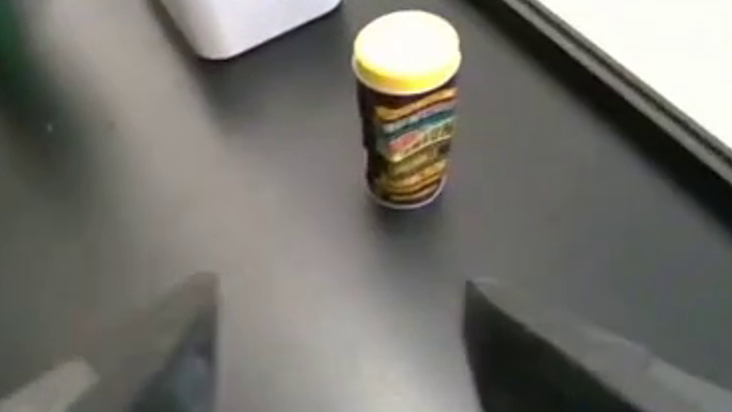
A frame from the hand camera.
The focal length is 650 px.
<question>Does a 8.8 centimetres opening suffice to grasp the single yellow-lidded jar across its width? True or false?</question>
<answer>true</answer>
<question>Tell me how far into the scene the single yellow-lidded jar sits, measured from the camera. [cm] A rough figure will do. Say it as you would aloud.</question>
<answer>thirty-three centimetres</answer>
